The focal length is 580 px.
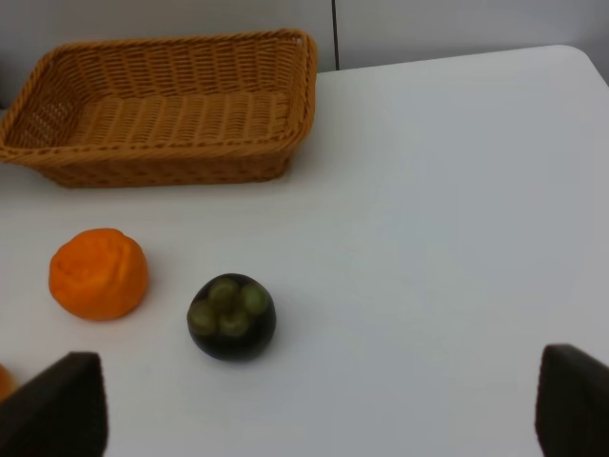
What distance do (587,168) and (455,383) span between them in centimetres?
25.3

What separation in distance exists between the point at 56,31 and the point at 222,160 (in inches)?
12.06

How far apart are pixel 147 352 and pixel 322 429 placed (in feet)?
0.465

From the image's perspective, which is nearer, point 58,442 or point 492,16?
point 58,442

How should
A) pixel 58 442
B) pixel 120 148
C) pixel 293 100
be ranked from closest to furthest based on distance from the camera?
pixel 58 442 < pixel 120 148 < pixel 293 100

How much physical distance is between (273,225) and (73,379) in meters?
0.398

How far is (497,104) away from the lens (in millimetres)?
592

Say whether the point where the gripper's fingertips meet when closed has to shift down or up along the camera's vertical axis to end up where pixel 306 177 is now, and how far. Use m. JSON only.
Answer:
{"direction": "up", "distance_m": 0.078}

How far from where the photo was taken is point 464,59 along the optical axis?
25.48 inches

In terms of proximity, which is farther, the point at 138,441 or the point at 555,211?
the point at 555,211

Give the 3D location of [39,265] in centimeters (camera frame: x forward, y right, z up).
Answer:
(48.9, -22.3, -3.0)

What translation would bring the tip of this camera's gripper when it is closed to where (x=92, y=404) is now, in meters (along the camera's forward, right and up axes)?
(-0.007, -0.044, -0.004)

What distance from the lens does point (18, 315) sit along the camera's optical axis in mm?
456

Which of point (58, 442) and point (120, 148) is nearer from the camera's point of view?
point (58, 442)

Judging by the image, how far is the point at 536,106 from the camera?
23.04 inches

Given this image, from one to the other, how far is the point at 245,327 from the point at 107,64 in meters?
0.391

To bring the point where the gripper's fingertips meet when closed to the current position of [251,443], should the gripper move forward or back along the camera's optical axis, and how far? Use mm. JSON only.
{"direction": "forward", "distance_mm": 256}

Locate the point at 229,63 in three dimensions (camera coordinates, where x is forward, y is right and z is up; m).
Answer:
(0.629, -0.083, 0.179)

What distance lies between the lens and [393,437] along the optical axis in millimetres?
369

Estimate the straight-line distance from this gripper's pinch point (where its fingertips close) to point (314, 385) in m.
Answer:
0.289

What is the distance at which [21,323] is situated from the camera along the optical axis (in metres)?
0.451

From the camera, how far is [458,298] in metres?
0.436

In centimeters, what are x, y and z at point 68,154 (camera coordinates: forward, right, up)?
(47.7, -19.5, 6.1)

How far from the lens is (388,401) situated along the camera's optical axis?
38.5cm

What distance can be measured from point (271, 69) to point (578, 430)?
57.5cm

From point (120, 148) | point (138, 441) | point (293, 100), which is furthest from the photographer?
point (293, 100)

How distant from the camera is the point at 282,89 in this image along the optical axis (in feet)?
2.109
